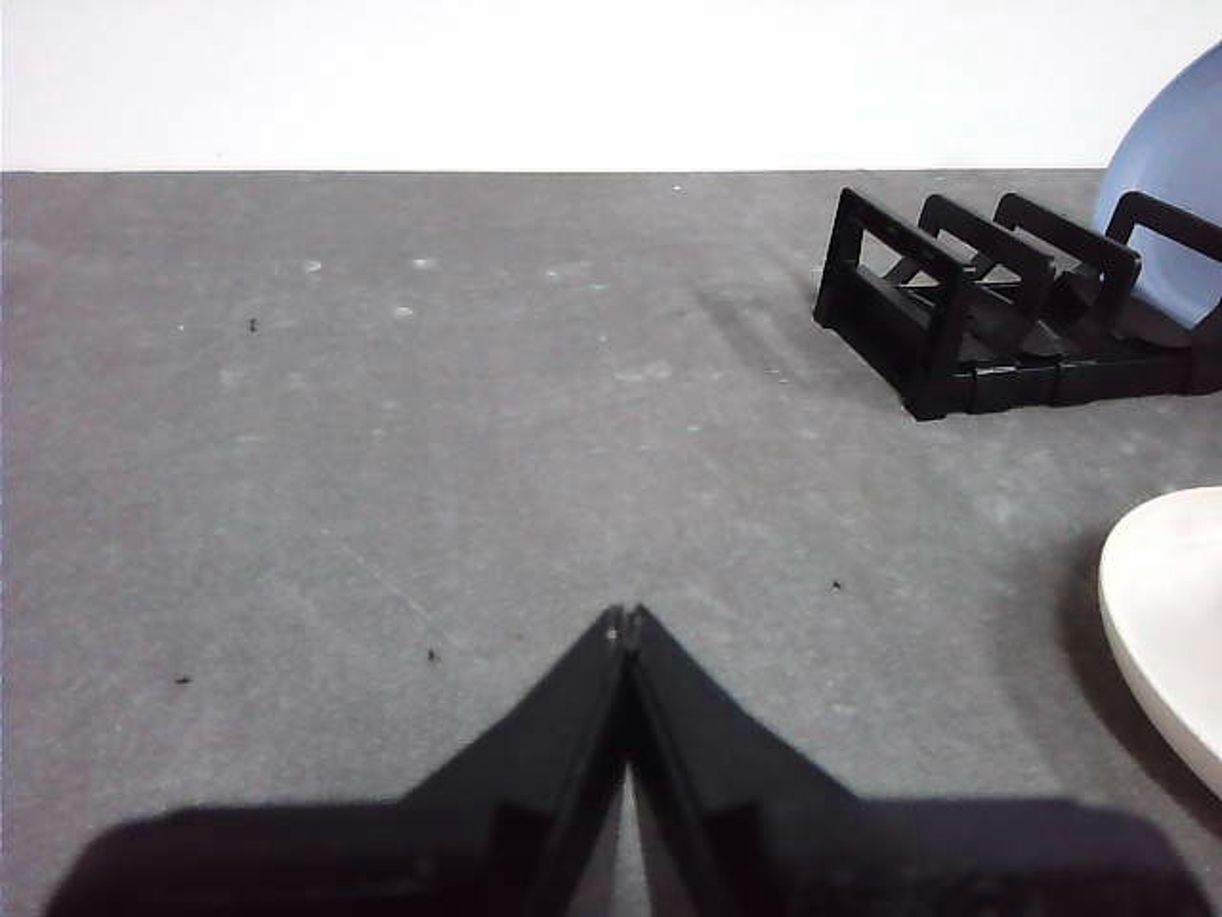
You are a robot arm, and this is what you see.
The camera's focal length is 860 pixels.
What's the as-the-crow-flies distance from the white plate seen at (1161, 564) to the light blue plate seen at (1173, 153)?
346 millimetres
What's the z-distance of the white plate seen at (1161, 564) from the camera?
322 millimetres
